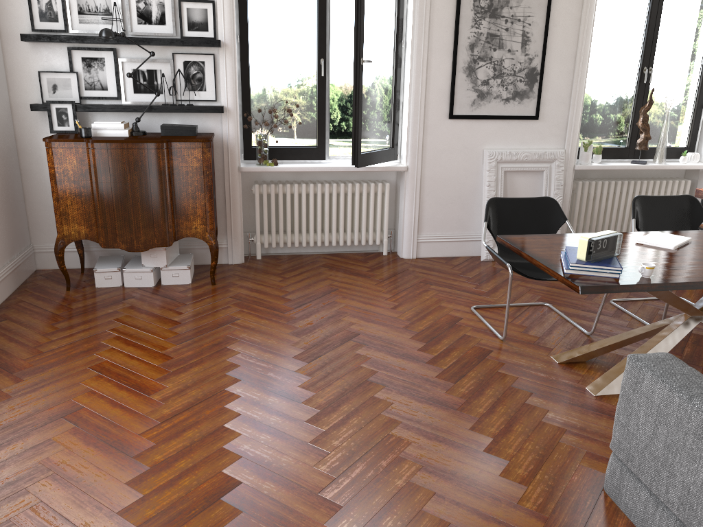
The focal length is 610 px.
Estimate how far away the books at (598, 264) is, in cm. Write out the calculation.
Edges: (563, 256), (618, 261)
True size ≈ 29.6 cm
Size in pixels = √((618 - 563)² + (261 - 256)²) = 55 px
Distance from the camera = focal length × true size / size in pixels = 610 × 29.6 / 55 = 328.3 cm
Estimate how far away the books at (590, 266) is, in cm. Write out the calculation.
Edges: (561, 257), (620, 263)
True size ≈ 31.3 cm
Size in pixels = √((620 - 561)² + (263 - 257)²) = 59 px
Distance from the camera = focal length × true size / size in pixels = 610 × 31.3 / 59 = 323.6 cm
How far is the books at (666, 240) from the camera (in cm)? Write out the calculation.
Edges: (635, 244), (691, 238)
True size ≈ 34.4 cm
Size in pixels = √((691 - 635)² + (244 - 238)²) = 56 px
Distance from the camera = focal length × true size / size in pixels = 610 × 34.4 / 56 = 374.7 cm
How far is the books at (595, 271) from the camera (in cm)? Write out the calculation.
Edges: (561, 264), (622, 268)
True size ≈ 32.4 cm
Size in pixels = √((622 - 561)² + (268 - 264)²) = 61 px
Distance from the camera = focal length × true size / size in pixels = 610 × 32.4 / 61 = 324.0 cm
